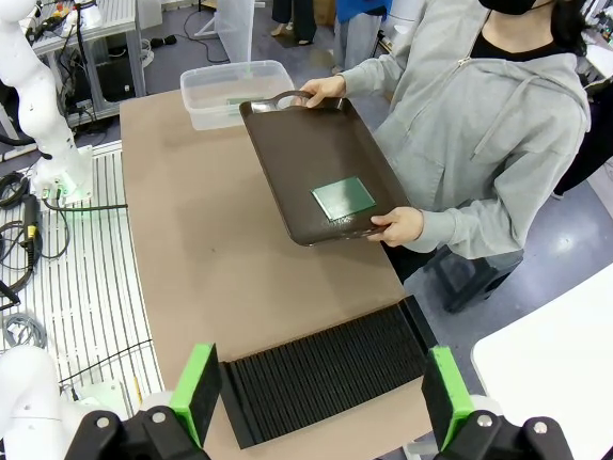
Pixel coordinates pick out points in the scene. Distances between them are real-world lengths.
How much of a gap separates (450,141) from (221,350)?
25.50 inches

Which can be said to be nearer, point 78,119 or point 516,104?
point 516,104

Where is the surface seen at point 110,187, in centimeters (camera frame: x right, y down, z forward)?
(-62.2, -14.1, 110.4)

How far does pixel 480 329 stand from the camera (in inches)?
72.92

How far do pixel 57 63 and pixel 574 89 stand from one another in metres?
2.57

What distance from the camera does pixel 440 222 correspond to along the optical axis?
0.73 m

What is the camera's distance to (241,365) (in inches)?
29.07

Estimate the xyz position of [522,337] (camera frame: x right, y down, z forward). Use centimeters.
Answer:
(57.4, 28.1, 87.4)

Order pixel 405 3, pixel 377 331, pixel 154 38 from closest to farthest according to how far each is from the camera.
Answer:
pixel 377 331
pixel 405 3
pixel 154 38

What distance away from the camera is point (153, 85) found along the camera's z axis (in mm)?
2429

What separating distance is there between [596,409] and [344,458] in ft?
2.47

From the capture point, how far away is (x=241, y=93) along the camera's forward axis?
3.948 feet

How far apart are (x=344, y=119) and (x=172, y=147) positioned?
0.49 metres

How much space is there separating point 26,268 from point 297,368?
83.9cm

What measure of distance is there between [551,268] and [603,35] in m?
3.18

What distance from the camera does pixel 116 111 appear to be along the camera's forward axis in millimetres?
2087

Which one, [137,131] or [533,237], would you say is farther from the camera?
[533,237]

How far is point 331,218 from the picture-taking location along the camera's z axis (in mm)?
756

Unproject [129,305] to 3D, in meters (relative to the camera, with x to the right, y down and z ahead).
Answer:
(-0.465, 0.194, 0.918)

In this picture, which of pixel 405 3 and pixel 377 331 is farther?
pixel 405 3

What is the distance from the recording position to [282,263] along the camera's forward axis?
90.0 centimetres

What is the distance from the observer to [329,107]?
0.94 meters

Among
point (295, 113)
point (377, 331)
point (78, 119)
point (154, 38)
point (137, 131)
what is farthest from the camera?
point (154, 38)
